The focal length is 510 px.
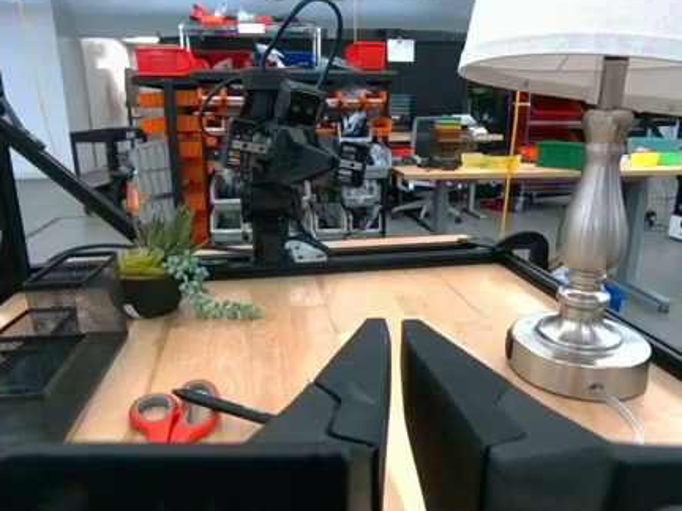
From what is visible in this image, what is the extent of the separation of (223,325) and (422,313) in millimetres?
242

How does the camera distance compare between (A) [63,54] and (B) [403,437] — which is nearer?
(B) [403,437]

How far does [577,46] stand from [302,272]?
0.520 metres

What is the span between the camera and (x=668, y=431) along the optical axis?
1.323 ft

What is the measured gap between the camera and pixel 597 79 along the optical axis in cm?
49.5

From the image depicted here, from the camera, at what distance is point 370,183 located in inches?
94.77

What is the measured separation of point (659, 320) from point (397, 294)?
2.478 m

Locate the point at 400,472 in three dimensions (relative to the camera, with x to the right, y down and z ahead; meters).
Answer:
(0.042, 0.155, 0.363)

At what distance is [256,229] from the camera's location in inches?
30.06

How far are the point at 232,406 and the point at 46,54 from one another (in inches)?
219.64

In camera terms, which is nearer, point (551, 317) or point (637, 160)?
point (551, 317)

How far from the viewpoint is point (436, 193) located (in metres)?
2.766

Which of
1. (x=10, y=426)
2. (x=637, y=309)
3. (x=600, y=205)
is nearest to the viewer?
(x=10, y=426)

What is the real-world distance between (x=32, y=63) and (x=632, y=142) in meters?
5.087

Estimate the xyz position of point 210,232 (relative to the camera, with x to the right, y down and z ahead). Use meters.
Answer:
(-0.623, -0.110, 2.440)

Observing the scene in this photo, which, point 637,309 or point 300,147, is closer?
point 300,147

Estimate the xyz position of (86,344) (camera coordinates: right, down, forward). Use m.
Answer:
(-0.228, 0.080, 0.454)

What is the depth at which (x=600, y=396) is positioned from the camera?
43.9 cm

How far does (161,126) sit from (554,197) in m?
3.947

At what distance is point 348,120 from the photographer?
2.281m

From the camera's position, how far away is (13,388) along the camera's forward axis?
1.485ft

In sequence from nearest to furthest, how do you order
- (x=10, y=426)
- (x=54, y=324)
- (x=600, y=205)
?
1. (x=10, y=426)
2. (x=600, y=205)
3. (x=54, y=324)

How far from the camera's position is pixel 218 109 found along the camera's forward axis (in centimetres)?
235.4
